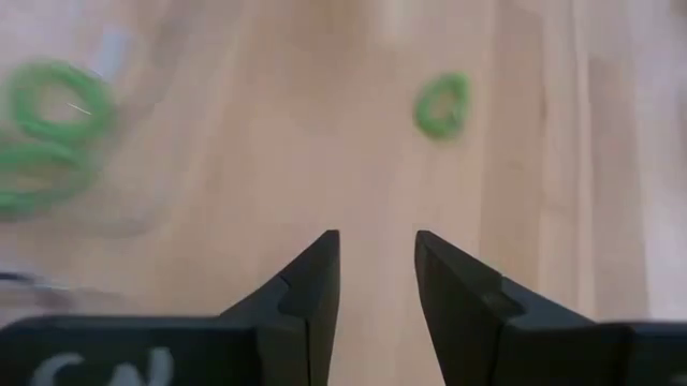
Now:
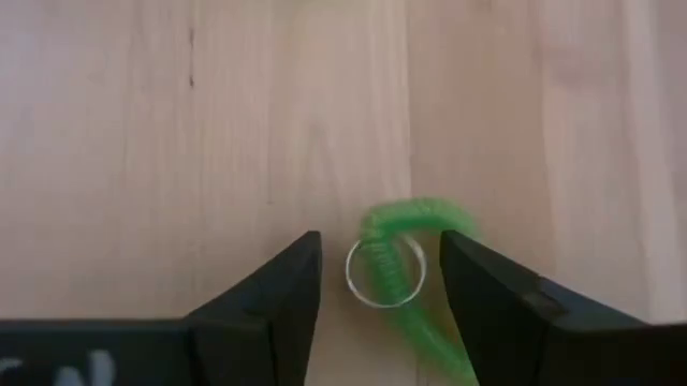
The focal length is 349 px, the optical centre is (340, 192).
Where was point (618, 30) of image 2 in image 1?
[580, 192]
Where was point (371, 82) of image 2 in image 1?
[467, 194]
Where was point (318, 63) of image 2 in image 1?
[444, 180]
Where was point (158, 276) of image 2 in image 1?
[358, 268]
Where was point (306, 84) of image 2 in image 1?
[437, 188]
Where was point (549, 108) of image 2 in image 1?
[545, 223]
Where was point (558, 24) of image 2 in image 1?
[553, 183]
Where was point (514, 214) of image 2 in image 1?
[525, 273]
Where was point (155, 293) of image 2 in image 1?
[356, 277]
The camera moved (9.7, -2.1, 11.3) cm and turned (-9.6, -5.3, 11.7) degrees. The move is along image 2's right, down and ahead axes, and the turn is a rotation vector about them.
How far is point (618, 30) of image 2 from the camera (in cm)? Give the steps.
In image 1: (580, 192)
Lens distortion: small
Corrected for the turn = (580, 192) rotated by (9.6, 5.3, -11.7) degrees = (626, 74)
Parallax in y = 74 - 30 = 44 px
Pixels from centre = 74 - 192 = -118 px
Depth = (focal length * move down - pixels from centre * move ahead) / parallax = (349 * (-2.1) - (-118) * 11.3) / 44 = (-732.9 - (-1333.4)) / 44 = 600.5 / 44 = 13.6 cm
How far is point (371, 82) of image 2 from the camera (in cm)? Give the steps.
In image 1: (467, 194)
Lens distortion: small
Corrected for the turn = (467, 194) rotated by (9.6, 5.3, -11.7) degrees = (499, 103)
Parallax in x = 499 - 371 = 128 px
Pixels from centre = 499 - 340 = 159 px
Depth = (focal length * move right - pixels from centre * move ahead) / parallax = (349 * 9.7 - 159 * 11.3) / 128 = (3385.3 - 1796.7) / 128 = 1588.6 / 128 = 12.4 cm
